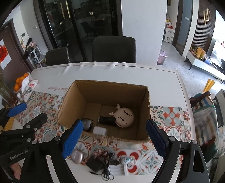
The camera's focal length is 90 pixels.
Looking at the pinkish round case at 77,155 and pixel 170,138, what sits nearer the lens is pixel 170,138.
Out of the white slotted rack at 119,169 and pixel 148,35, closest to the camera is the white slotted rack at 119,169.
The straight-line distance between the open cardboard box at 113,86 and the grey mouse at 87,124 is 16 centimetres.
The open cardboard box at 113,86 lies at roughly 25 centimetres from the camera.
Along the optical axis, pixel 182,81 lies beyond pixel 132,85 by 19 centimetres.
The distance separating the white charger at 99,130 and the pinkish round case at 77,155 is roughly 13 centimetres.
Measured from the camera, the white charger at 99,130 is 27 centimetres away.
